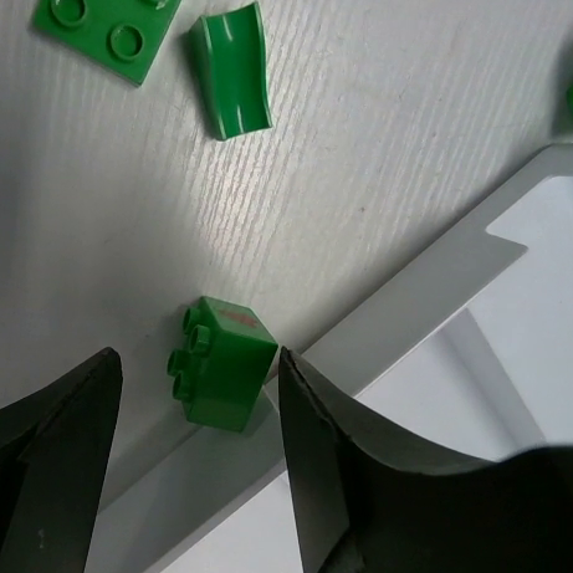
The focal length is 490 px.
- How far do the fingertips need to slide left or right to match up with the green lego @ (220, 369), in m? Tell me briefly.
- 0.007 metres right.
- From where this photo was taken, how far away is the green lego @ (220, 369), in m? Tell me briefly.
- 0.145 metres, roughly.
